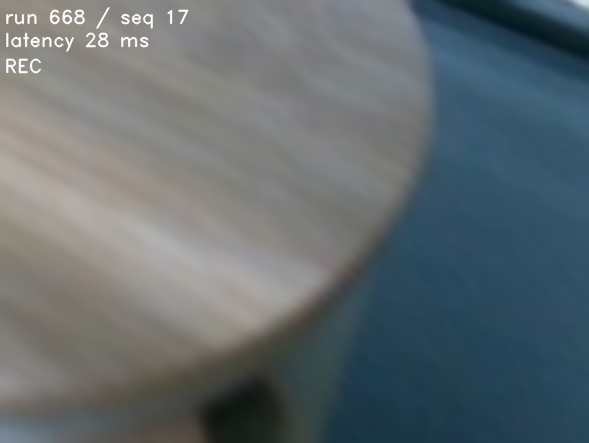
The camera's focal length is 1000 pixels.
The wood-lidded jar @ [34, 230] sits 0.07 m from the camera.
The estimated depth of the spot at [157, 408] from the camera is 0.07 m.
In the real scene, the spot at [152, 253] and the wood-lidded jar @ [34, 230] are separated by 0.01 m, point to point.
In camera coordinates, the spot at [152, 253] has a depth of 0.07 m.
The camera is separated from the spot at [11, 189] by 0.08 m.
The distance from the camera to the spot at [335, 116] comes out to 0.08 m.
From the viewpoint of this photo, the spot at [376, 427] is 0.16 m away.
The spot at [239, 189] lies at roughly 0.08 m from the camera.
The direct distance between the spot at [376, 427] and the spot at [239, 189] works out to 0.09 m.
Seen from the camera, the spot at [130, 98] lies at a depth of 0.08 m.
